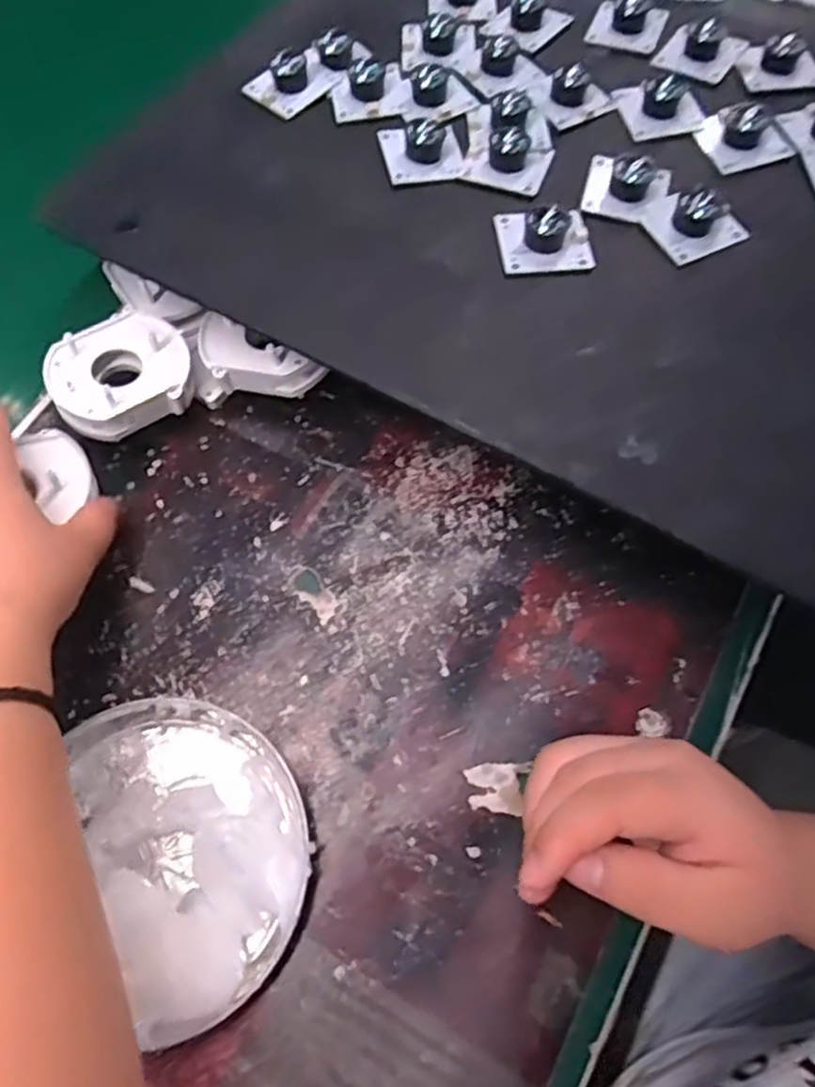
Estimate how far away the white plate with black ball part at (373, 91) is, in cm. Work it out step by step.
Endpoints: (329, 94), (407, 93)
Physical span ≈ 4.5 cm
Span in pixels = √((407 − 329)² + (94 − 93)²) = 78 px
Focal length ≈ 740 px
Depth = focal length × physical span ÷ span in pixels = 740 × 4.5 ÷ 78 = 42.7 cm
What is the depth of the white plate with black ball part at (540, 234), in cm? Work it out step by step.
Endpoints: (497, 241), (589, 241)
Physical span ≈ 4.6 cm
Span in pixels = 589 − 497 = 92 px
Depth = focal length × physical span ÷ span in pixels = 740 × 4.6 ÷ 92 = 37.0 cm
